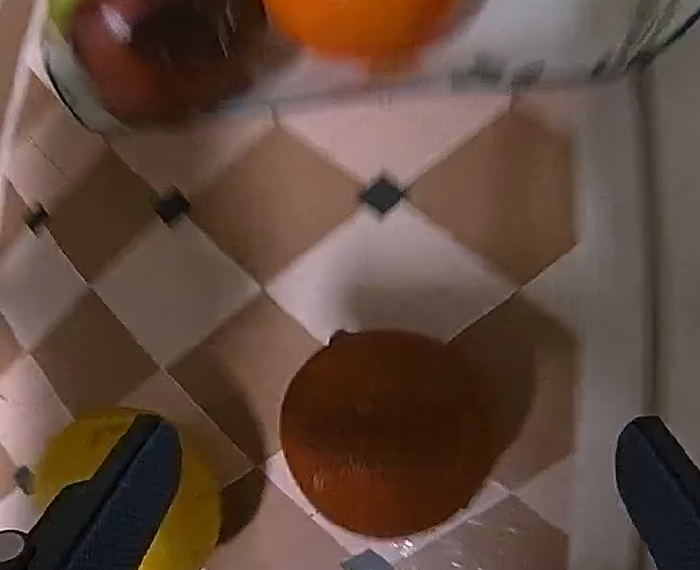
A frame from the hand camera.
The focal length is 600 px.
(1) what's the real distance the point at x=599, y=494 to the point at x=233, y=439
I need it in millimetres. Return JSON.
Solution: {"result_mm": 119}
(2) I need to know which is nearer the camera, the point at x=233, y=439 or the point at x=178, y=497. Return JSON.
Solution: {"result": "point at x=178, y=497"}
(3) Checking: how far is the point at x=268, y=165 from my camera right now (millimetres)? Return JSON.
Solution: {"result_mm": 204}
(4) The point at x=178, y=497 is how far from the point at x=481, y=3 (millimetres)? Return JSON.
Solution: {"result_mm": 178}
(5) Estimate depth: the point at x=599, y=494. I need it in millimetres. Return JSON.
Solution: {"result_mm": 154}
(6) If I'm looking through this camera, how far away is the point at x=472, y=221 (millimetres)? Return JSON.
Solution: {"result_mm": 177}
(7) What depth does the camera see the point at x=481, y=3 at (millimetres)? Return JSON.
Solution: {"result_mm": 174}
